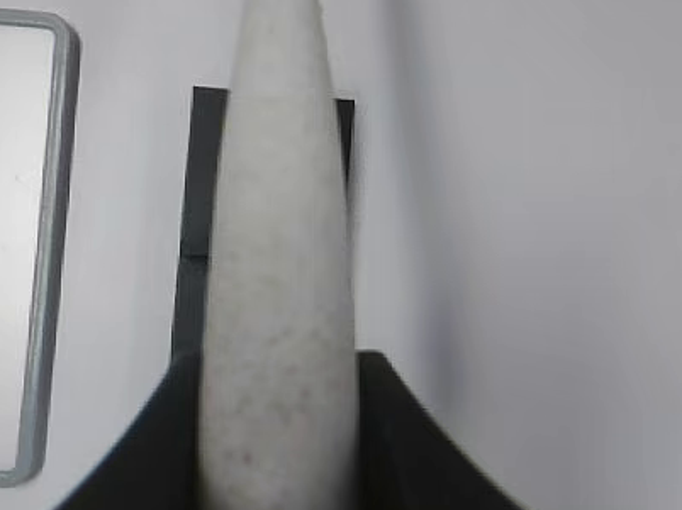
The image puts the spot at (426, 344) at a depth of 411 millimetres.
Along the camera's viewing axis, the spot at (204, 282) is 400 millimetres out.
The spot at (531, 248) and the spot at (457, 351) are 63 millimetres apart.
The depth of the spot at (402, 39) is 409 millimetres.
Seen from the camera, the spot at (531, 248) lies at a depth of 415 millimetres.
